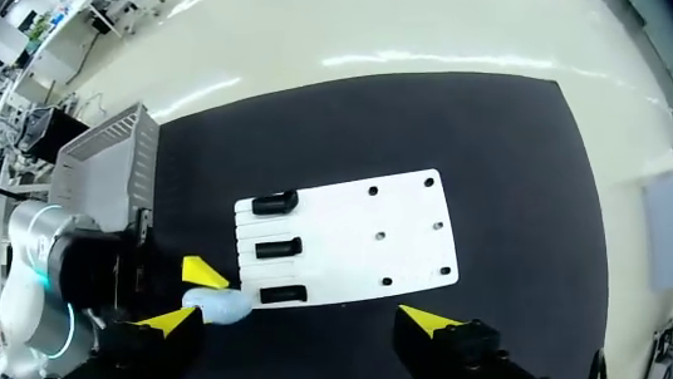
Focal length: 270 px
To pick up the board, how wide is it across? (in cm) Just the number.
16
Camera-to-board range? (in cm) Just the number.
34
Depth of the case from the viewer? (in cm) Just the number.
18
